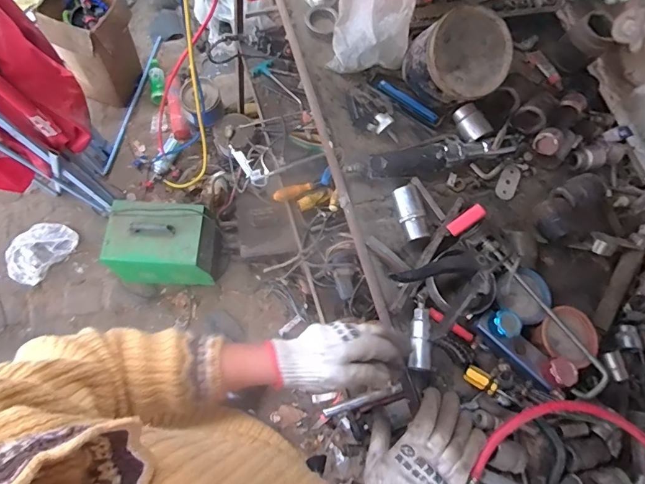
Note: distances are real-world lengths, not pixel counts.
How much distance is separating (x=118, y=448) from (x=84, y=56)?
1.499 m

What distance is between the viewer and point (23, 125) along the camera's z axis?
0.960 metres

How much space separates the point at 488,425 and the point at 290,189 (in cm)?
74.7

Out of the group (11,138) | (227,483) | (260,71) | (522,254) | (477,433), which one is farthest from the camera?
(260,71)

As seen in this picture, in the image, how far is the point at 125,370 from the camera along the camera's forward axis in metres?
0.403

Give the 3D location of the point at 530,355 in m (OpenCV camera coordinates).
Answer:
(0.270, 0.149, 0.561)

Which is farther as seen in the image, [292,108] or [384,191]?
[292,108]

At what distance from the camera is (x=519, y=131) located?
27.41 inches

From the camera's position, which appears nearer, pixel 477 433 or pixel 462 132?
pixel 477 433

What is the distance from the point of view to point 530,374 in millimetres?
571

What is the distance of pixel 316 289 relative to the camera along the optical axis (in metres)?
1.025

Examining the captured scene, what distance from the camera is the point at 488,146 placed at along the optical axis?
25.90 inches

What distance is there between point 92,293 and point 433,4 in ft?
4.603

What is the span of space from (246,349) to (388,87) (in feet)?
1.559

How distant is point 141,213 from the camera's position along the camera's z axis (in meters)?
1.276

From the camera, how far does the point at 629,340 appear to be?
1.979ft

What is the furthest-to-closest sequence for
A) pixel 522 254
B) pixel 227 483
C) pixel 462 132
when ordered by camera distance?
pixel 462 132
pixel 522 254
pixel 227 483

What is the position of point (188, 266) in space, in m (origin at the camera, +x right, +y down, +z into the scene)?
(-0.441, 0.080, 1.300)

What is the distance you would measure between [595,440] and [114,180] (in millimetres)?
1659

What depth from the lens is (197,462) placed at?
28.8 centimetres

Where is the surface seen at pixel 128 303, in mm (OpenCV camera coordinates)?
(-724, 229, 1459)

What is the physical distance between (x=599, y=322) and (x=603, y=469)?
0.616 ft

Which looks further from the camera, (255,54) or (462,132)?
(255,54)
